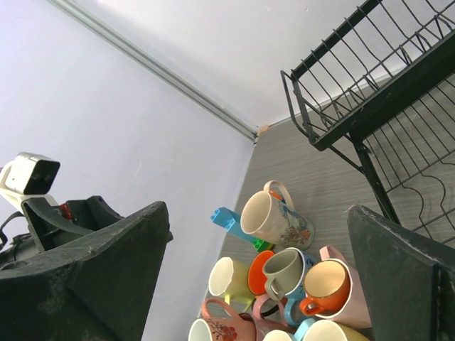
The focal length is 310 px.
| the orange mug at 326,283 span across | 6 centimeters |
| the orange mug at 326,283 distance from lens | 42 centimeters |
| 3D distance between the handle at 285,191 and the orange mug at 326,283 | 28 centimeters |
| the yellow mug at 228,278 z-depth | 62 centimeters |
| further back: the pink mug at 352,315 or the handle at 285,191 | The handle |
